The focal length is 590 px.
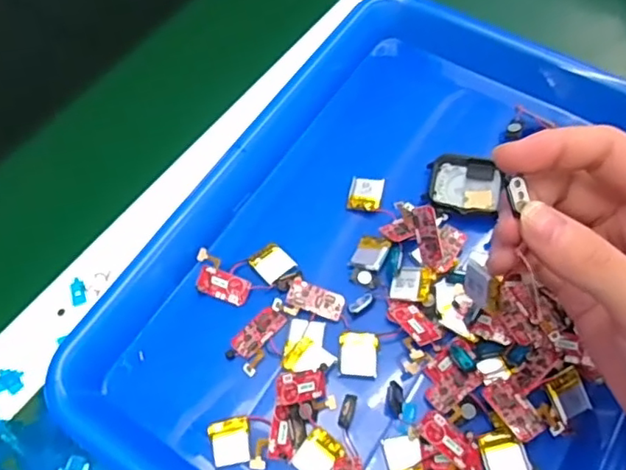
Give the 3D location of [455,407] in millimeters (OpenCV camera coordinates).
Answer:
(69, 83, 285)

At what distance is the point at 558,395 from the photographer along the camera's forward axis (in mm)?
281

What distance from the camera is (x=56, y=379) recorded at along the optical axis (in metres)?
0.283

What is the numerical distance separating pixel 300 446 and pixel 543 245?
0.486 ft

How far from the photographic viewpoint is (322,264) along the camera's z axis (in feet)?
1.092

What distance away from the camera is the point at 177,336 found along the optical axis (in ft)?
1.040

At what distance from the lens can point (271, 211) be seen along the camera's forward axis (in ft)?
1.157

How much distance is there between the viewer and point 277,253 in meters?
0.334

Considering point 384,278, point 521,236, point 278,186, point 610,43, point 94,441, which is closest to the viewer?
point 521,236

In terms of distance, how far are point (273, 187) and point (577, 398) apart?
0.658 feet

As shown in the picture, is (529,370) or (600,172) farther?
(529,370)

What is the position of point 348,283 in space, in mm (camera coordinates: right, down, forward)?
(20, 26, 323)

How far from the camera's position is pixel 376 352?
301 millimetres

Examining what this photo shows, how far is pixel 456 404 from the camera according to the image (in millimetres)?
285

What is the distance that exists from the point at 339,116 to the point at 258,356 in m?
0.168

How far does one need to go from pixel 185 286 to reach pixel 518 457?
189 mm

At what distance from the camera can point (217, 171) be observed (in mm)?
335

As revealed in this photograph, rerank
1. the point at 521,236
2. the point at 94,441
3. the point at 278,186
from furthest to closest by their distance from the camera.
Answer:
the point at 278,186 > the point at 94,441 > the point at 521,236

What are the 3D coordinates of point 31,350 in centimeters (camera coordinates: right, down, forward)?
(-15.2, 6.2, 31.9)

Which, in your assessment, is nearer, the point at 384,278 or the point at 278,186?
the point at 384,278

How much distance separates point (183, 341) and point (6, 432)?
0.322 feet

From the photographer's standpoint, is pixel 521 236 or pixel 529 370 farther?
pixel 529 370

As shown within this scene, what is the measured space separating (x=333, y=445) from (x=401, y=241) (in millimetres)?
112
